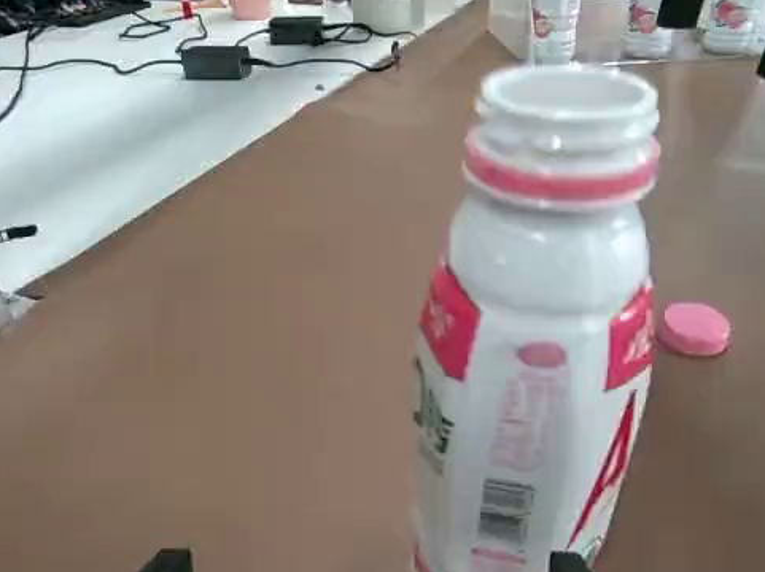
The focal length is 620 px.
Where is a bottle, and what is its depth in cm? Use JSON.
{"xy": [533, 382], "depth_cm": 14.4}
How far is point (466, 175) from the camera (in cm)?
13.7
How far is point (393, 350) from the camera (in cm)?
37.0
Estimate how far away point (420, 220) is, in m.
0.496
